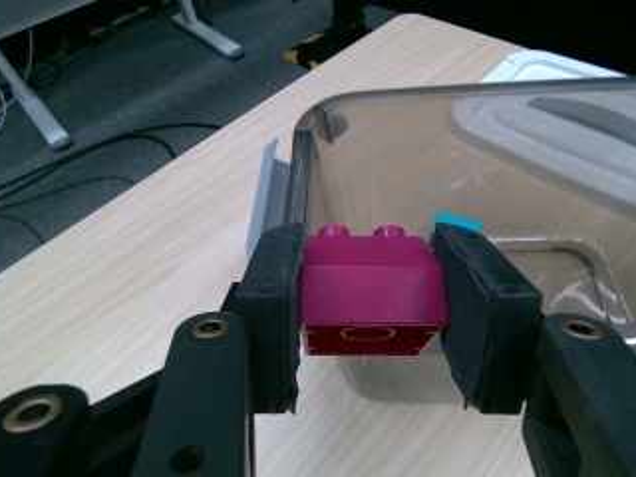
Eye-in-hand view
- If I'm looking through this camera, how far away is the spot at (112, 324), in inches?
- 13.0 inches
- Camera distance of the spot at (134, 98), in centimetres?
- 168.4 centimetres
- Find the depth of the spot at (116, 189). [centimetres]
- 137.4 centimetres
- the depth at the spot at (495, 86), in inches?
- 9.9 inches
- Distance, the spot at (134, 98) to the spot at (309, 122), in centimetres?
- 166.8 centimetres
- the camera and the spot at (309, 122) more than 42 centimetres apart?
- No
